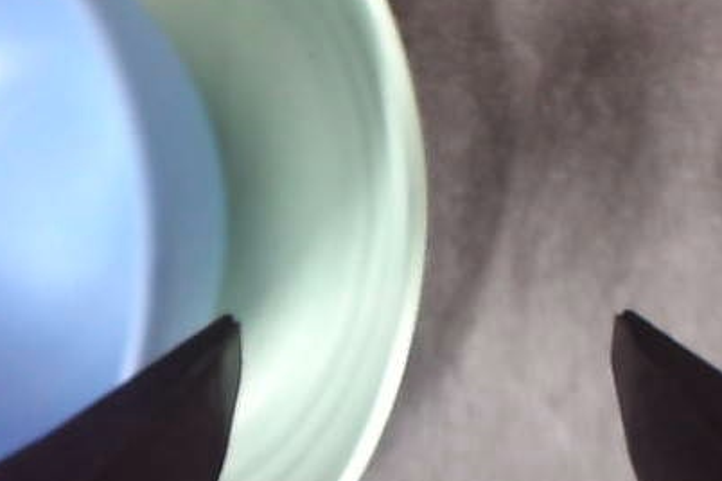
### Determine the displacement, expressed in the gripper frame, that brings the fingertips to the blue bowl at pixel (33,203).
Left 104 mm, down 20 mm and forward 92 mm

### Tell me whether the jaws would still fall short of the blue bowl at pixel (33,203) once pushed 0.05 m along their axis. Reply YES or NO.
YES

